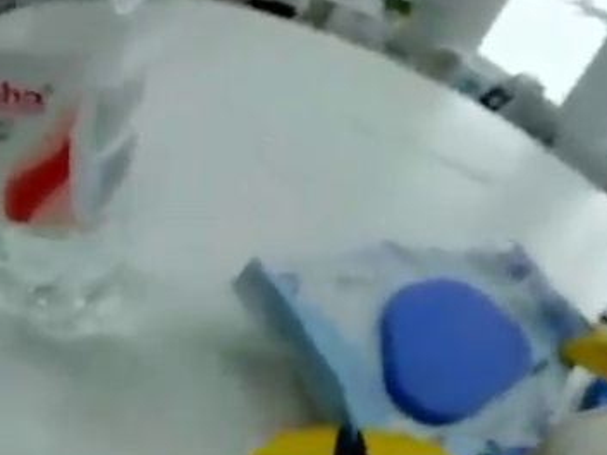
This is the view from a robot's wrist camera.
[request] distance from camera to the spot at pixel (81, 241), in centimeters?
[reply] 9 centimeters
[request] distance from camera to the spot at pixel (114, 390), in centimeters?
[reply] 11 centimeters
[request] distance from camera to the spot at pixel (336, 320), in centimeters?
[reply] 15 centimeters
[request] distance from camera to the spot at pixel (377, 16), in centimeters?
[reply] 267 centimeters
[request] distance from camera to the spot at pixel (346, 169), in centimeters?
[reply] 30 centimeters
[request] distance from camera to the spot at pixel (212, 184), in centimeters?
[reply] 22 centimeters
